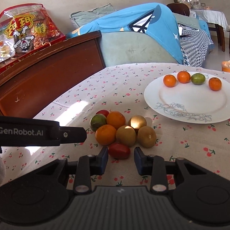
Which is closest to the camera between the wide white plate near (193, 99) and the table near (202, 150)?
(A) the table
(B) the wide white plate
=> A
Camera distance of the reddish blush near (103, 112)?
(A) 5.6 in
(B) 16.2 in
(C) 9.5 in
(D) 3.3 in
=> C
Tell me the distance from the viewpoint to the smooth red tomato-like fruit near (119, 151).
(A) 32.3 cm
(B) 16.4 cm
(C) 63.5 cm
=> B
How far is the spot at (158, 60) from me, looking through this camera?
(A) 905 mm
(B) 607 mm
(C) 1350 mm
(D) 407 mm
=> D
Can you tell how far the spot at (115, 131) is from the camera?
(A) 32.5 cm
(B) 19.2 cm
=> B
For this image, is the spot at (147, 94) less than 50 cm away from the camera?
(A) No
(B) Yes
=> B
